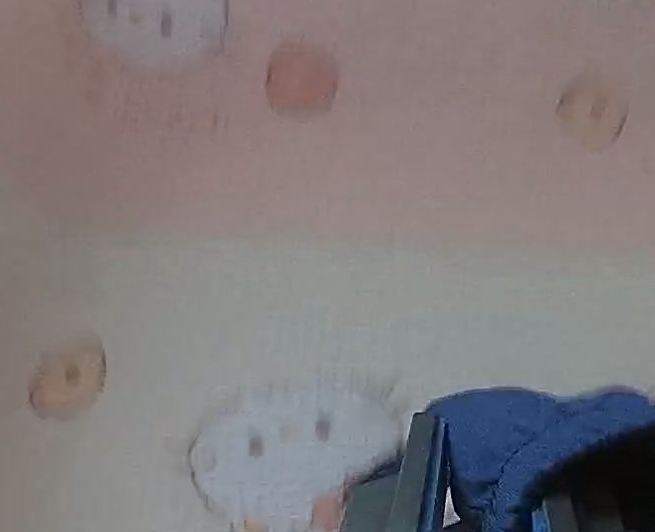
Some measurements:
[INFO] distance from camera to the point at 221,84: 53.4 cm
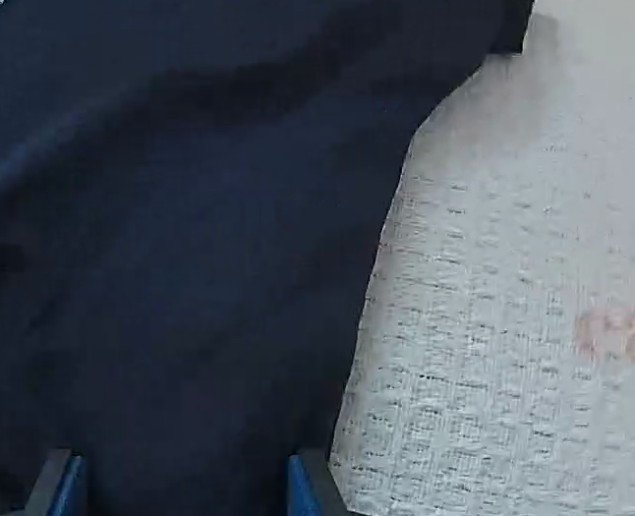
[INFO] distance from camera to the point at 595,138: 19.5 cm
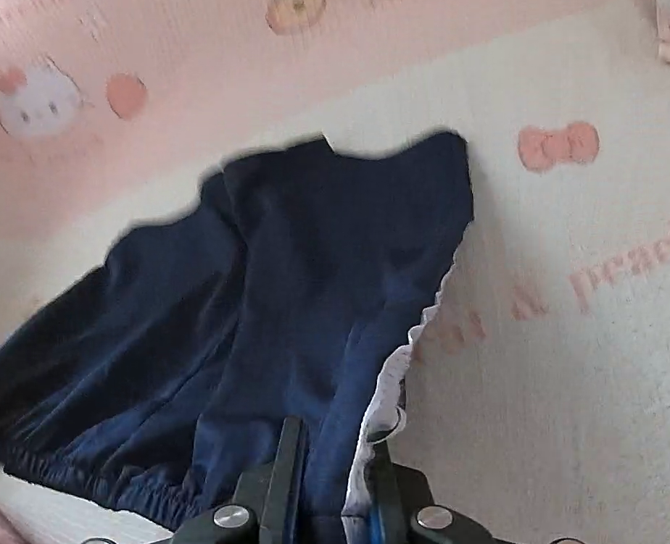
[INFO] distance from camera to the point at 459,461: 22.4 cm
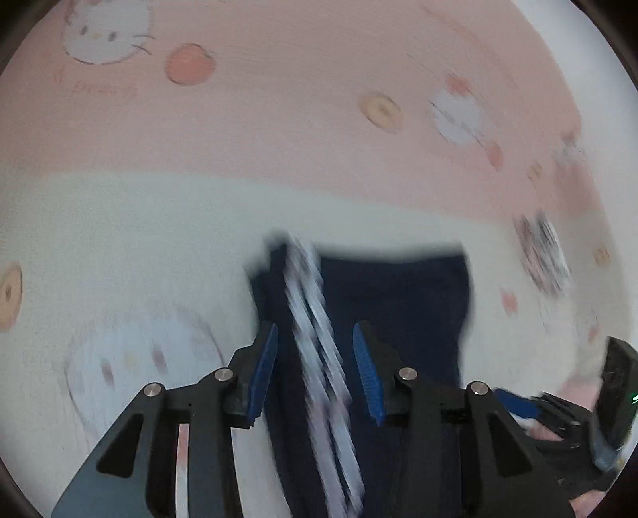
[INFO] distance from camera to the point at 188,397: 6.7 cm
